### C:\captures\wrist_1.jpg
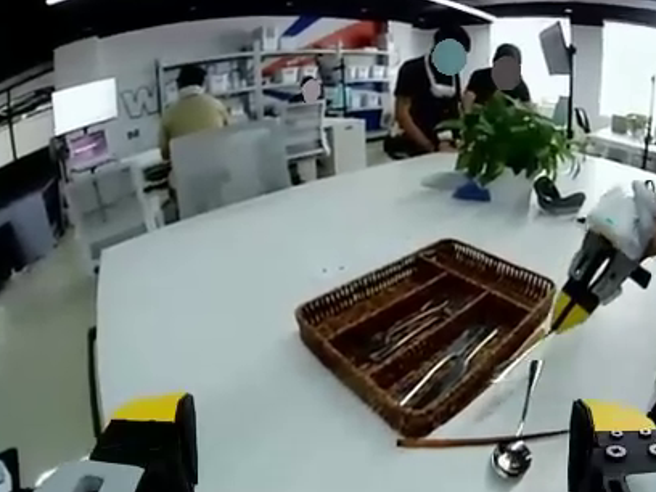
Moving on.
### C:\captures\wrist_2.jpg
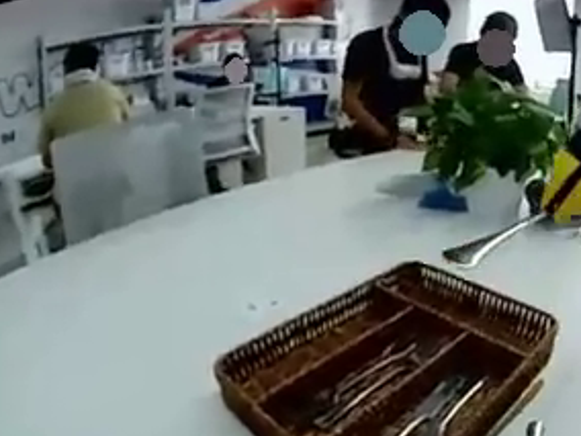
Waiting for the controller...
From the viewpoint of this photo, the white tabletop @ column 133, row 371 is 0.5 m away.
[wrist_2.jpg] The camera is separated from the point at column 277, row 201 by 1.1 m.
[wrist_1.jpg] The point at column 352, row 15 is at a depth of 4.5 m.
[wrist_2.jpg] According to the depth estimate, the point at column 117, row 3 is 4.1 m from the camera.
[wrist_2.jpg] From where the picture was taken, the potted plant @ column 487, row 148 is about 0.8 m away.
